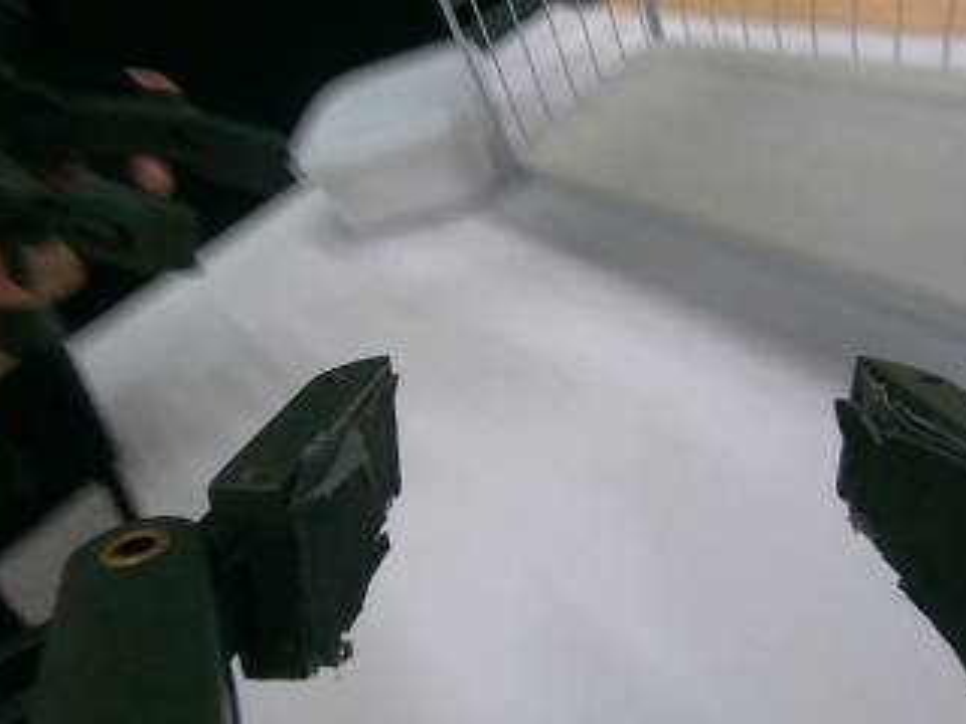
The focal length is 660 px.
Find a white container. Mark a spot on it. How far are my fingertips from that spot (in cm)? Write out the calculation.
Where the fingertips would meet: at (615, 399), depth ≈ 11.2 cm
White container: at (396, 146), depth ≈ 39.3 cm
Forward = object depth - fingertip depth = 39.3 - 11.2 = 28.1 cm
Right of the fingertips ≈ -10.9 cm
Down from the fingertips ≈ -13.6 cm
Straight-line distance = sqrt(forward^2 + right^2 + down^2) = sqrt(28.1^2 + (-10.9)^2 + (-13.6)^2) = 33.1 cm
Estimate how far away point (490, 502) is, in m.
0.274
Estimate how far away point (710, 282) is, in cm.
31.6
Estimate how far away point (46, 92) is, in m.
0.234
